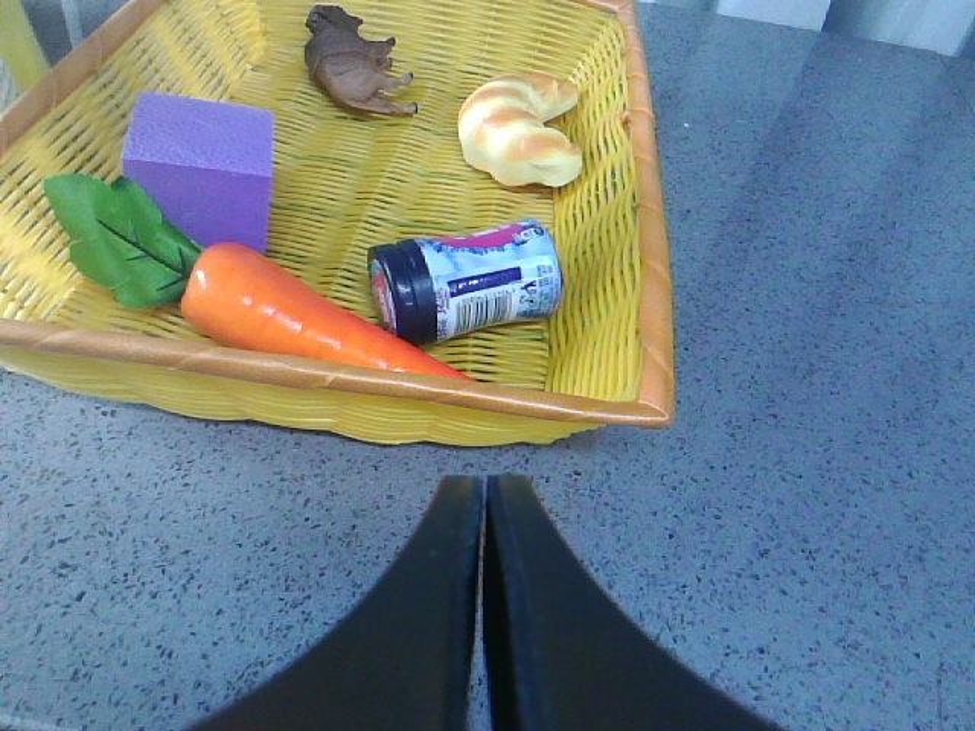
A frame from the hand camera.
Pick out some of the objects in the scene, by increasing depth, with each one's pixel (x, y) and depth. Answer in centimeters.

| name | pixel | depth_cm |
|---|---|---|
| orange toy carrot | [235, 294] | 30.8 |
| small cylindrical can | [425, 290] | 31.9 |
| purple box | [207, 165] | 32.5 |
| toy croissant | [503, 133] | 42.8 |
| yellow tray | [346, 183] | 44.0 |
| brown toy turtle | [352, 69] | 47.7 |

